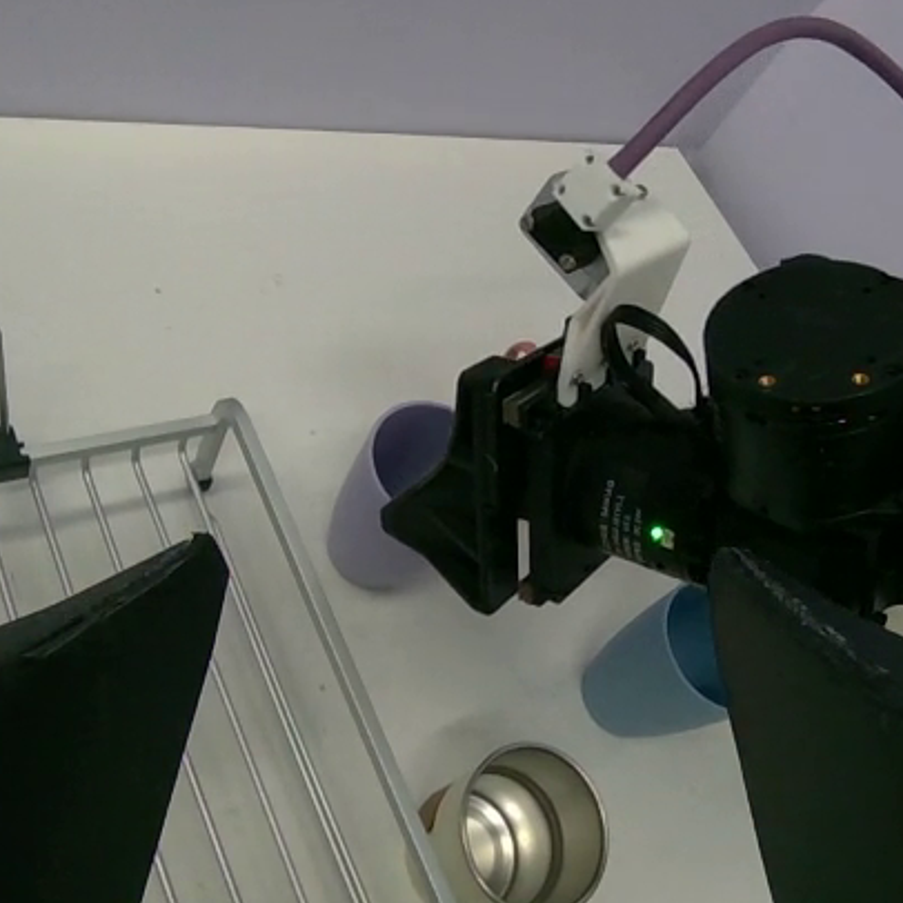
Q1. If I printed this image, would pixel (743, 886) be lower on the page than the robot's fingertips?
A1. Yes.

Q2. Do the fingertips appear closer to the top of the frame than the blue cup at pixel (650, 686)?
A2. Yes.

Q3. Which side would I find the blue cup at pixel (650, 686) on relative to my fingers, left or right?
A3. The blue cup at pixel (650, 686)? right.

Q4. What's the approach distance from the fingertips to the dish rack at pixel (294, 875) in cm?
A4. Roughly 2.8 centimeters ahead of the tips.

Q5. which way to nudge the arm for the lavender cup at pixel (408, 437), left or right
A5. Going by the photo, left.

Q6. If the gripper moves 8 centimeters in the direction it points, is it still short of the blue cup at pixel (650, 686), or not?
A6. Yes.

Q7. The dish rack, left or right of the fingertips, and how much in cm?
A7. 9.2 centimeters left or so.

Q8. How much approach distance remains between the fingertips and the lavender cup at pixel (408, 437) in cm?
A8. 23.1 centimeters.

